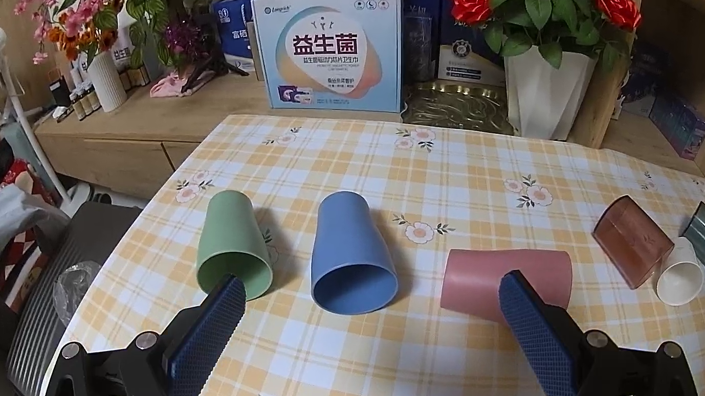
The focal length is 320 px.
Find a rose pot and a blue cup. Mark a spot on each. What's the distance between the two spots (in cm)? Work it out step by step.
Rose pot: pixel (547, 95), depth ≈ 42.7 cm
Blue cup: pixel (352, 258), depth ≈ 22.8 cm
Offset in the image plane ≈ 35.0 cm
Depth offset = 42.7 - 22.8 = 19.9 cm
Total distance = √(offset in the image plane² + depth offset²) = √(35.0² + 19.9²) = 40.3 cm
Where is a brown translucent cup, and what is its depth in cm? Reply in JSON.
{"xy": [631, 243], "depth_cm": 24.5}
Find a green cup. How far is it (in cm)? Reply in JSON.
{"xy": [232, 248], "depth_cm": 23.8}
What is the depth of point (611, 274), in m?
0.271
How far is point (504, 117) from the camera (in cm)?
57.1
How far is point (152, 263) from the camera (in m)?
0.298
